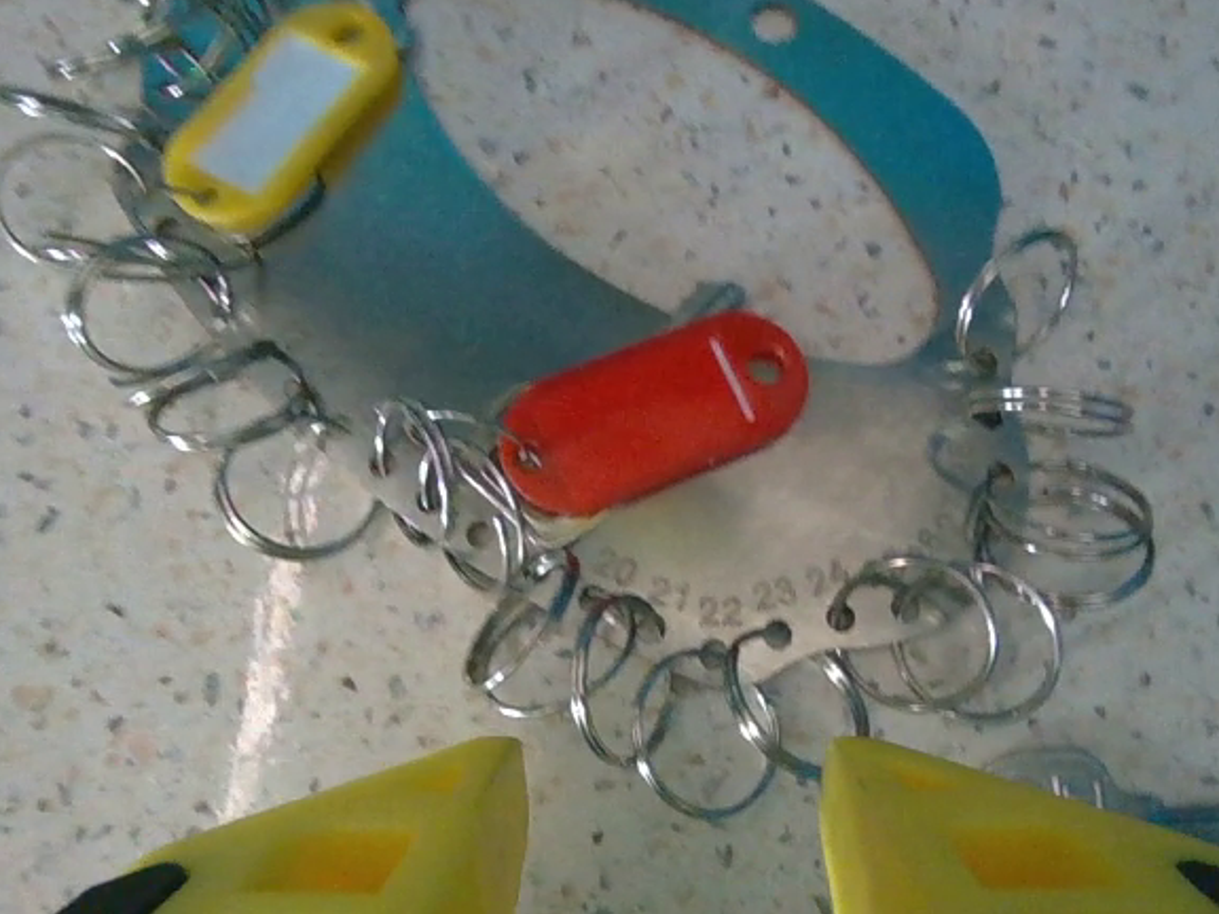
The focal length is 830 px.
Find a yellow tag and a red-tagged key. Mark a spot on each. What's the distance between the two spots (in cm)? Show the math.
Yellow tag: pixel (240, 163), depth ≈ 13.7 cm
Red-tagged key: pixel (682, 403), depth ≈ 12.5 cm
Offset in the image plane ≈ 8.4 cm
Depth offset = 13.7 - 12.5 = 1.2 cm
Total distance = √(offset in the image plane² + depth offset²) = √(8.4² + 1.2²) = 8.5 cm
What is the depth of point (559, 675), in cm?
12.1
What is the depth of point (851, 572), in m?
0.126
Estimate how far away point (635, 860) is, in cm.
11.5
